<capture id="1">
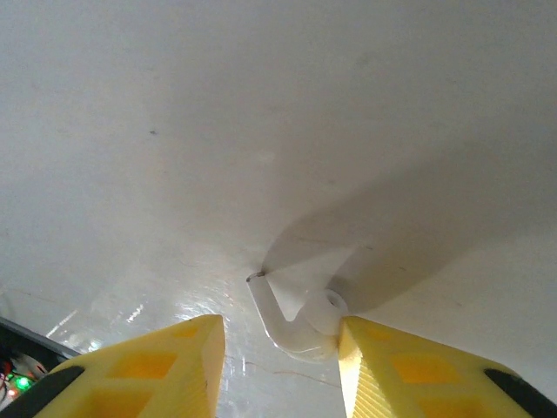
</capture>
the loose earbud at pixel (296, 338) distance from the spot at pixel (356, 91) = 6.4cm
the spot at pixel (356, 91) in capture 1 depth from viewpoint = 6.4cm
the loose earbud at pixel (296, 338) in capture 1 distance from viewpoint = 9.2cm
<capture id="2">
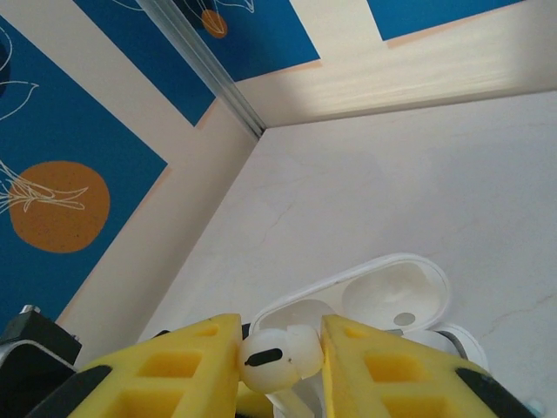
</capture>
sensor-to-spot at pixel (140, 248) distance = 70.1cm
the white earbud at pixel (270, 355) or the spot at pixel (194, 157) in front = the white earbud at pixel (270, 355)
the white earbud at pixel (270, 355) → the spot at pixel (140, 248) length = 68.6cm
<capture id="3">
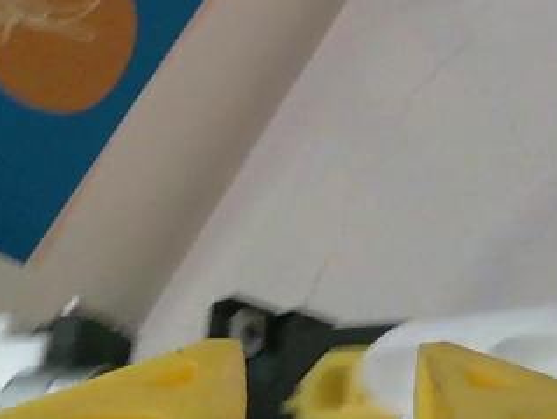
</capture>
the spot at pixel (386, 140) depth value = 66.6cm
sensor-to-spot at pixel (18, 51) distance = 67.9cm
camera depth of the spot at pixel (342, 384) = 18.6cm
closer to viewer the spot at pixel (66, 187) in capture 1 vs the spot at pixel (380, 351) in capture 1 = the spot at pixel (380, 351) in capture 1
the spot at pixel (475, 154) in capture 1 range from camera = 6.1cm
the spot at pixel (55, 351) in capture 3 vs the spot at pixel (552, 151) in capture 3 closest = the spot at pixel (55, 351) in capture 3
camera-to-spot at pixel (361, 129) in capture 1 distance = 6.7cm
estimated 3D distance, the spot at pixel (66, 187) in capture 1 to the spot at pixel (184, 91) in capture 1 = 7.4cm
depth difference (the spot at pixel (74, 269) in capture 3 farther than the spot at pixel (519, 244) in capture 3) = 26.2cm
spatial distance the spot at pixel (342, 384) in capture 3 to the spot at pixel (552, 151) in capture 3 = 41.7cm
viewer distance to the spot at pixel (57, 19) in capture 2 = 57.1cm
